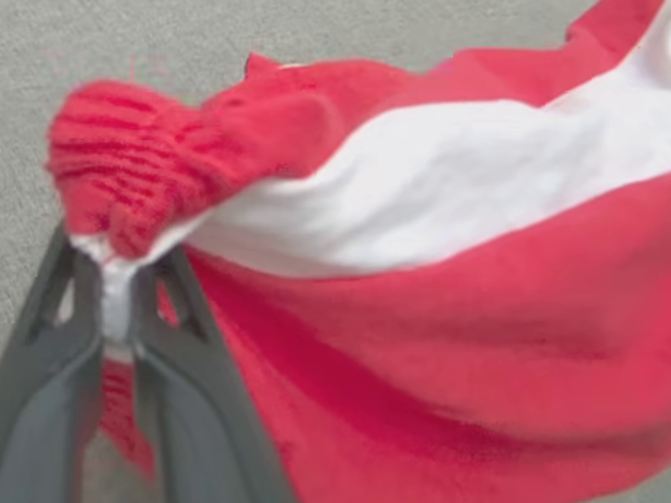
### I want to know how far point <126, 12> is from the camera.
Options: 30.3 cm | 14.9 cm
30.3 cm

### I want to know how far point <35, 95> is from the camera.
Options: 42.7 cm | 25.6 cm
25.6 cm

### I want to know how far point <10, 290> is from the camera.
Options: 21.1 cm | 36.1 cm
21.1 cm

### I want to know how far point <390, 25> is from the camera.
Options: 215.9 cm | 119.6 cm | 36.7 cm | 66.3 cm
36.7 cm

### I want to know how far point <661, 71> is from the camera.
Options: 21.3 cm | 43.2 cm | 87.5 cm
21.3 cm

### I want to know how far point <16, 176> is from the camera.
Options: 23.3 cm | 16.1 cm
23.3 cm

